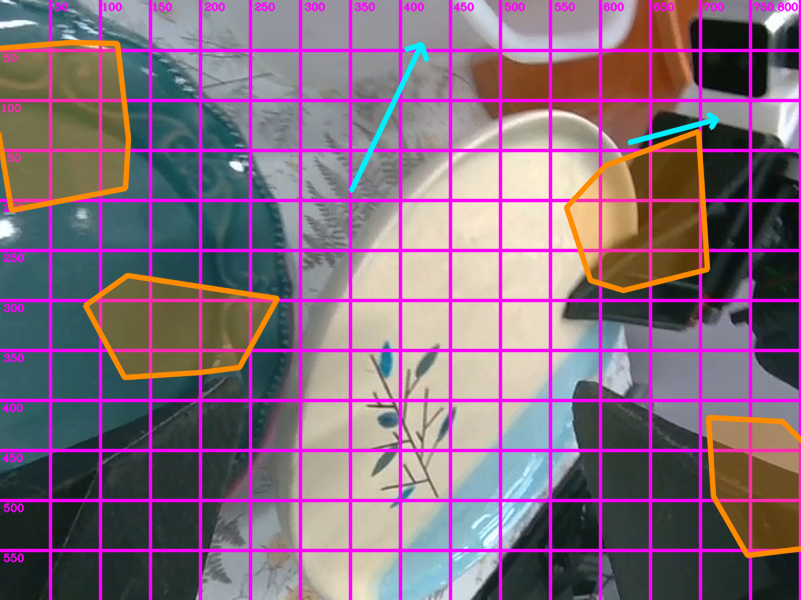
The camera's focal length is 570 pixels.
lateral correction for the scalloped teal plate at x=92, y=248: left
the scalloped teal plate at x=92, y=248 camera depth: 21 centimetres
